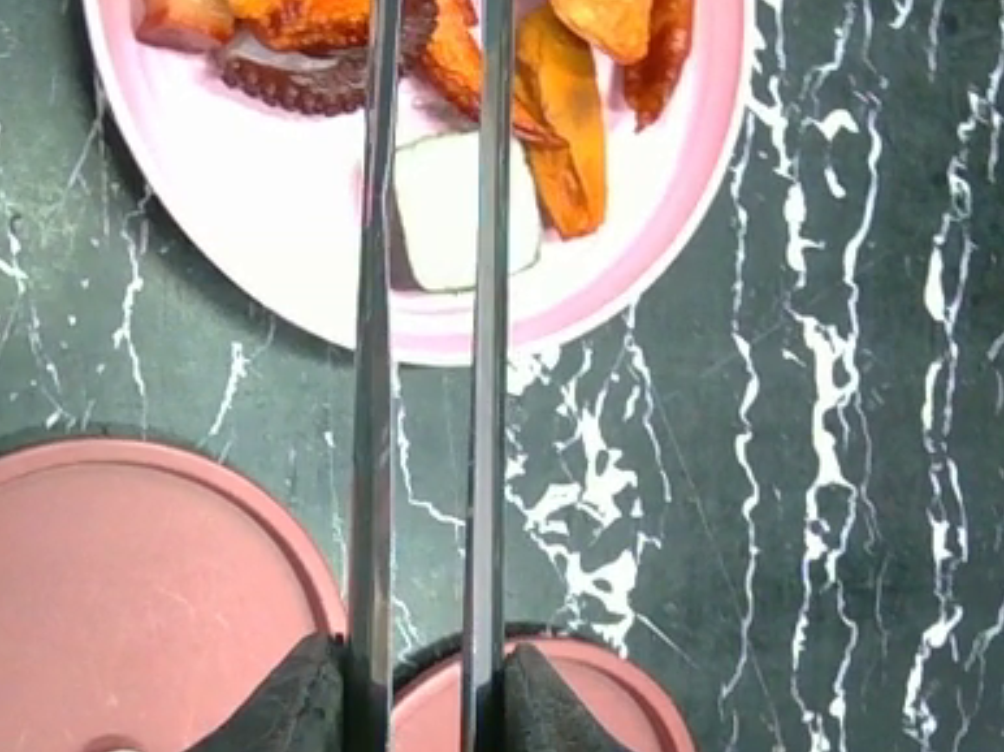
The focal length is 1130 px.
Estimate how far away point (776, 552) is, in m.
0.421
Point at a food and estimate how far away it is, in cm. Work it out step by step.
Location: (552, 61)
Edge pixels: (546, 8), (579, 234)
Span in the image = √((579 − 546)² + (234 − 8)²) = 228 px
Physical span ≈ 6.5 cm
Distance = focal length × physical span ÷ span in the image = 1130 × 6.5 ÷ 228 = 32.2 cm
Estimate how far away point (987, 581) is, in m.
0.470
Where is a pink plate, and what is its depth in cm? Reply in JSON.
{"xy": [248, 165], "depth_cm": 31.0}
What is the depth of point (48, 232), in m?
0.301
